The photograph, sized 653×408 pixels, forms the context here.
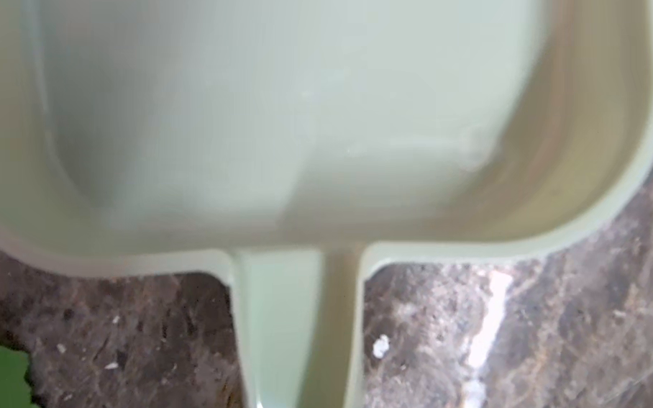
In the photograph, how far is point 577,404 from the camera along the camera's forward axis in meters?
0.127

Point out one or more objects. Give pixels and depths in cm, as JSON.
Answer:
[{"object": "pale green dustpan", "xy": [287, 16], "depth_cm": 9.8}]

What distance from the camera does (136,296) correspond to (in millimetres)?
121

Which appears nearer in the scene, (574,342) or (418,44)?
(418,44)

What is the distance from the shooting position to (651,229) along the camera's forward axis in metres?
0.120

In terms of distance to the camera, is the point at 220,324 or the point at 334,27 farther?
the point at 220,324

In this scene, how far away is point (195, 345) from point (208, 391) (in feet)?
0.040

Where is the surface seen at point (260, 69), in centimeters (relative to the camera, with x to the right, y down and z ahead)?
(-1.4, -2.6, 9.8)

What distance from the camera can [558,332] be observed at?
0.406ft

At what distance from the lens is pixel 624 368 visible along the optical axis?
125mm

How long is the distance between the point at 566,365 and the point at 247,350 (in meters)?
0.091

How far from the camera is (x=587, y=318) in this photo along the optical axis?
4.86 inches

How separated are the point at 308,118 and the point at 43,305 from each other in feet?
0.274

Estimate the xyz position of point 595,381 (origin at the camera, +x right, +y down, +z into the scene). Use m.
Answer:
(0.068, 0.042, 0.126)

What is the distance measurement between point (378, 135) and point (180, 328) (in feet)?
0.225

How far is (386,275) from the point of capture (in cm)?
12.1

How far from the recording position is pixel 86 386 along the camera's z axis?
0.125 meters
